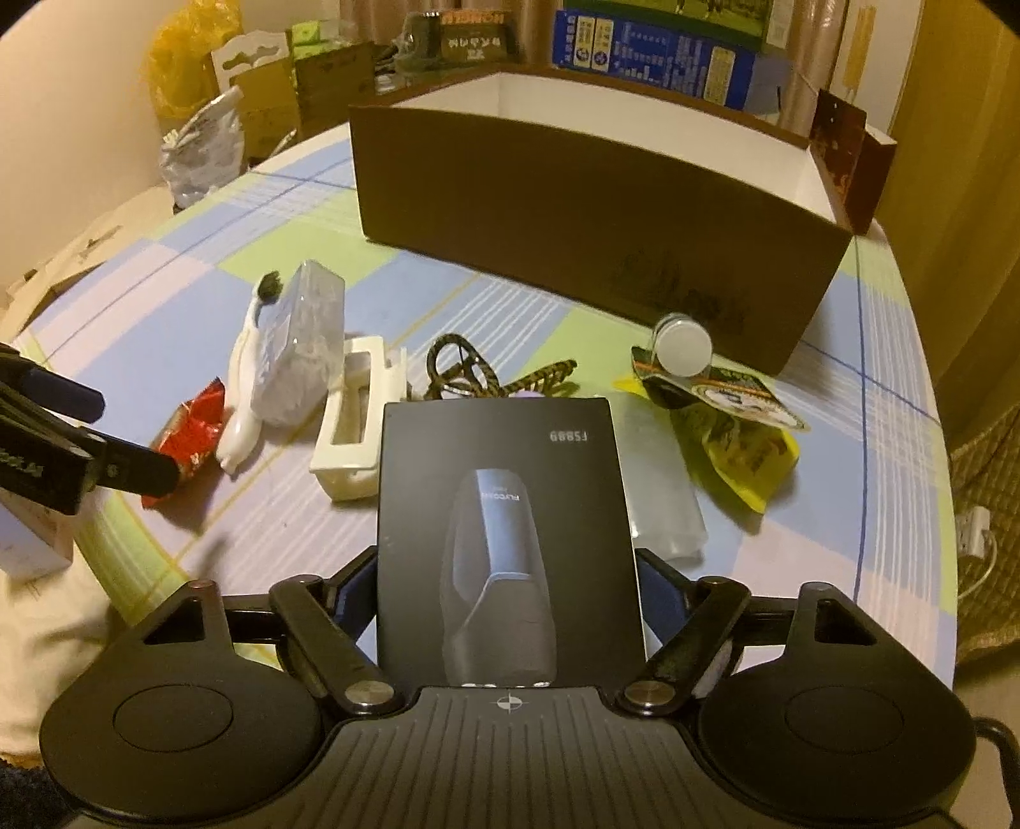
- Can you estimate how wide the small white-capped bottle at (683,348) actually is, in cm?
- Looks like 3.5 centimetres.
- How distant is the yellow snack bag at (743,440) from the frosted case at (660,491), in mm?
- That's roughly 68 millimetres.
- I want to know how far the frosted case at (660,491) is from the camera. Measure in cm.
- The frosted case at (660,491) sits about 19.7 centimetres away.
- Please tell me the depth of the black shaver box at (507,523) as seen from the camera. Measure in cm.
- Roughly 12.7 centimetres from the viewpoint.
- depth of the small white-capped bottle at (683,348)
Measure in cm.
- The depth is 22.9 centimetres.
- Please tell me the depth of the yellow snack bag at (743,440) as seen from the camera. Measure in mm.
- 227 millimetres.
